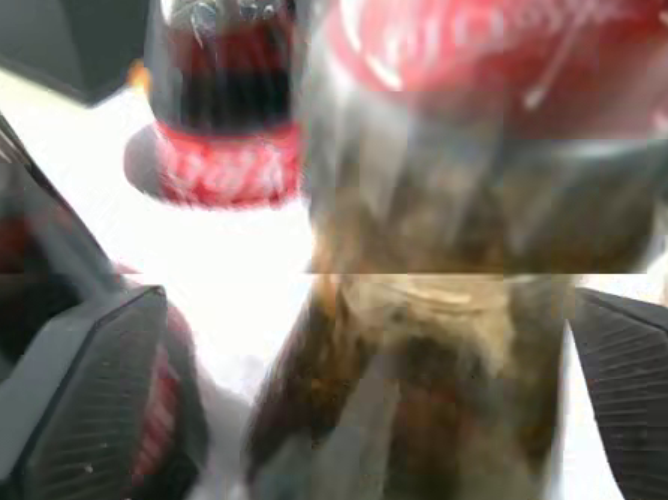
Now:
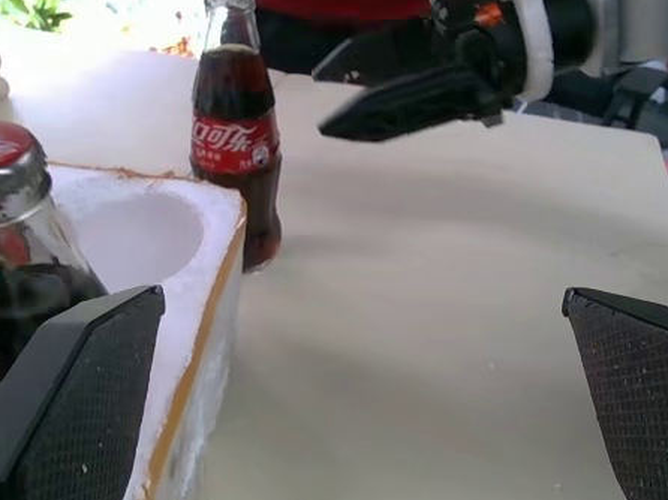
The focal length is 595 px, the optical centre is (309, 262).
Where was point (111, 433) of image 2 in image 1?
on the gripper
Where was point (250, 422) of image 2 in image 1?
hidden
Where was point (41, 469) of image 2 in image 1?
on the gripper
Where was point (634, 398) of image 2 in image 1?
on the gripper
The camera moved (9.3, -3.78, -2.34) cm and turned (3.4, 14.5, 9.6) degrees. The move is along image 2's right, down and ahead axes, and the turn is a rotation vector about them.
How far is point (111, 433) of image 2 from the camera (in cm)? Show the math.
Match in image 1: it moves with the camera, so can't triangulate
Depth ~ 7.8 cm
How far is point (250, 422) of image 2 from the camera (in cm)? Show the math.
Match in image 1: hidden, so can't triangulate
Depth ~ 29.4 cm
